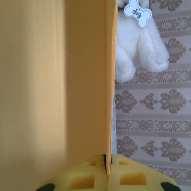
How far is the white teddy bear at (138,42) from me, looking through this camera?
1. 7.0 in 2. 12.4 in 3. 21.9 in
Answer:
2
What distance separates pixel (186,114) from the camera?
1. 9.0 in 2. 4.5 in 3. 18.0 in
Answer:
3
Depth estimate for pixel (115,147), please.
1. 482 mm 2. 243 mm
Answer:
1
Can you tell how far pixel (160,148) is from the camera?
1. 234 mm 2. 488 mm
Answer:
2
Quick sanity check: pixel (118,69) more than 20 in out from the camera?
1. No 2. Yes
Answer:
1
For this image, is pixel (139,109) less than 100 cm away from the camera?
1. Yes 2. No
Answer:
1
